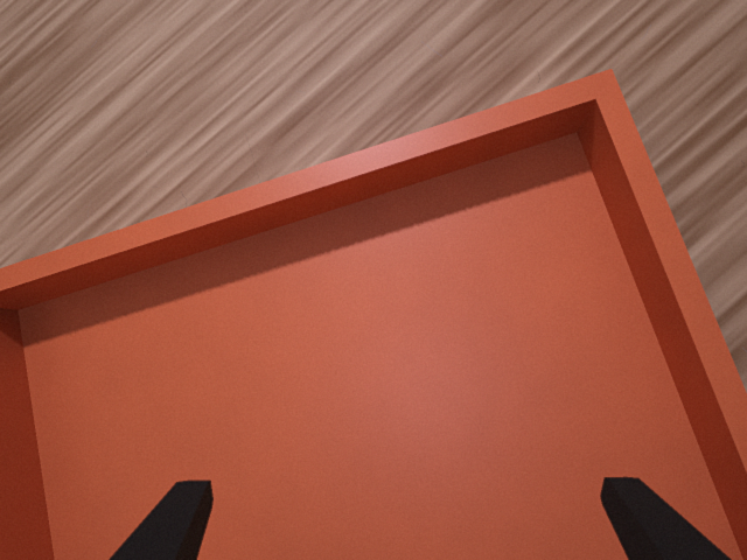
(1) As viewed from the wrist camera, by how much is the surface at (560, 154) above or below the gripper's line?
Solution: up 0.058m
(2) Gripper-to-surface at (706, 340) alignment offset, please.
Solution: right 0.083m and up 0.017m
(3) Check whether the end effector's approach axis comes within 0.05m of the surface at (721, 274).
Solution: nope
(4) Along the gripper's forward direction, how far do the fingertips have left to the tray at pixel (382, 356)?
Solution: 0.064m
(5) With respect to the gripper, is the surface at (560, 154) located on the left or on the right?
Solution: right
